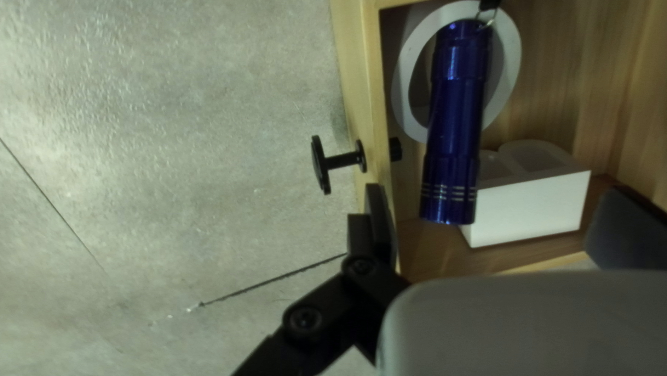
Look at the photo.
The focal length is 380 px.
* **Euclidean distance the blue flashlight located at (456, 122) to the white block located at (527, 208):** 84 mm
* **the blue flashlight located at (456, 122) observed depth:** 164 mm
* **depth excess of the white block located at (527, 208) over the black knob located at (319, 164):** 31 mm
